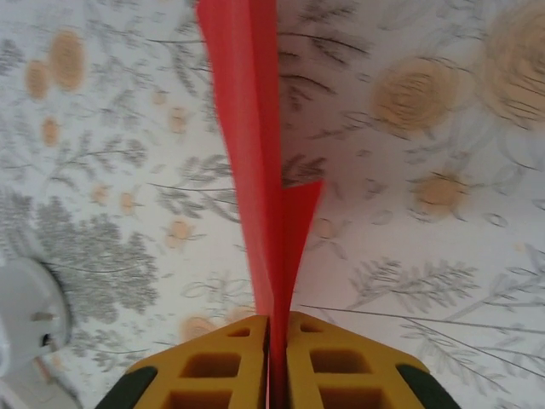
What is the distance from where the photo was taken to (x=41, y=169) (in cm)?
26.3

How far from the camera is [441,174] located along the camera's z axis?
125 mm

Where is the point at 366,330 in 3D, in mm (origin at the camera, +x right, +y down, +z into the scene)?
(44, 57, 150)

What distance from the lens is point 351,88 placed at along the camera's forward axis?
0.448ft

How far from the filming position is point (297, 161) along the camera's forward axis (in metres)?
0.154

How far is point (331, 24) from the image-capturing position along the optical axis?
0.446ft

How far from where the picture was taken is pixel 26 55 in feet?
0.811

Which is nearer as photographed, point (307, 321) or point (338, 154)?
point (307, 321)

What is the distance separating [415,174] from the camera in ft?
0.426

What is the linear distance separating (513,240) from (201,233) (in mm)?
144

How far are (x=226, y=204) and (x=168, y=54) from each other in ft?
0.286

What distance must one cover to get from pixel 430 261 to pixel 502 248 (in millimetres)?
25

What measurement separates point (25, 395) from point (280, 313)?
0.333m

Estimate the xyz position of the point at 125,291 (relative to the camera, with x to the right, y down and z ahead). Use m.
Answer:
(-0.101, 0.061, 0.234)

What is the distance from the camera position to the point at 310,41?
0.142 meters

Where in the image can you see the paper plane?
[255,153]

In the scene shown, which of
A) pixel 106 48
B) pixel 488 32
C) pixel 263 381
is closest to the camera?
pixel 263 381

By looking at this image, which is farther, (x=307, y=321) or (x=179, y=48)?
(x=179, y=48)
